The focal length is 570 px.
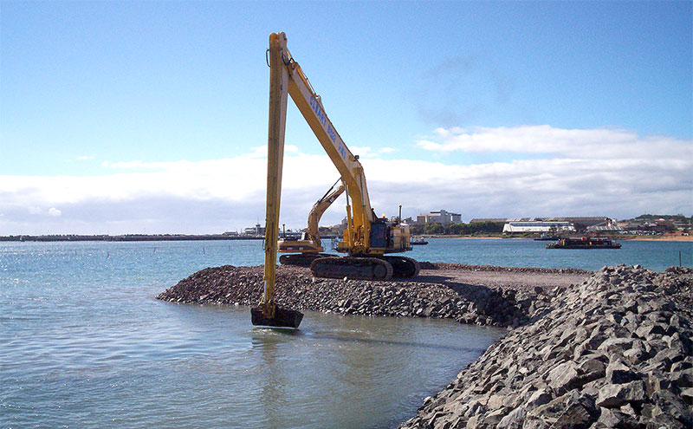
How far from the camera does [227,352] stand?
13.5 meters

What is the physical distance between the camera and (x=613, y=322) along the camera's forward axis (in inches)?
317

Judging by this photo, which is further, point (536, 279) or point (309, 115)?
point (536, 279)

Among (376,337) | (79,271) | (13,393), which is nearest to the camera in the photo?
(13,393)

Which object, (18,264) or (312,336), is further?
(18,264)

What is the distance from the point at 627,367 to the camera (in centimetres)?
609

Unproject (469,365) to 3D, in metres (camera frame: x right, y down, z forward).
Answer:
(2.50, 3.05, 11.45)

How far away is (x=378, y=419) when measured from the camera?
873 centimetres

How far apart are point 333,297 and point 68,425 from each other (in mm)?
11707

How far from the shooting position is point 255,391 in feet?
34.0

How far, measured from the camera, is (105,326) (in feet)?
56.9

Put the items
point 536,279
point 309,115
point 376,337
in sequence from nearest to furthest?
point 376,337 < point 309,115 < point 536,279

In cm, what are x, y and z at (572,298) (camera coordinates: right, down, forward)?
(539, 201, 1350)

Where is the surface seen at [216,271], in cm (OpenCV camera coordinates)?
(-582, 257, 2544)

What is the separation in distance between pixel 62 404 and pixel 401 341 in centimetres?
788

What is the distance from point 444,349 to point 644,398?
8.12 metres

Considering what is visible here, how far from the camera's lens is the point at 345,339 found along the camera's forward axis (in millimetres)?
14750

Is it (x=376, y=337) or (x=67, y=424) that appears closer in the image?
(x=67, y=424)

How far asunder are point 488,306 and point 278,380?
8.16 m

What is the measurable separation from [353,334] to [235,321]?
4.56 m

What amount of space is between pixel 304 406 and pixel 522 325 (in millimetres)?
7556

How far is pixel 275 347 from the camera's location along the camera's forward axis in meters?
13.9

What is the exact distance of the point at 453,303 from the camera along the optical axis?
17641 mm
